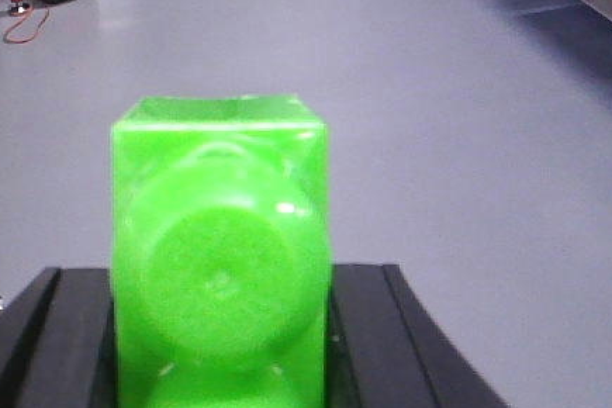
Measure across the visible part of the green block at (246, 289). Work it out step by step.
Physical size ~ 3.0 cm
Edge pixels: (111, 289), (329, 289)
Size in the image = 329 - 111 = 218 px
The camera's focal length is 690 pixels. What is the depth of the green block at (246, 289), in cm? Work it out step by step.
Distance from the camera = focal length * physical size / size in the image = 690 * 3.0 / 218 = 9.5 cm
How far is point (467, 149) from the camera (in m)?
1.800
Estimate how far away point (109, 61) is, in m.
2.187
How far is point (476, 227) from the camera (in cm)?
158.8
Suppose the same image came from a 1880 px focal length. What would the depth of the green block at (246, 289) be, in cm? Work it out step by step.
Distance from the camera = focal length * physical size / size in the image = 1880 * 3.0 / 218 = 25.9 cm
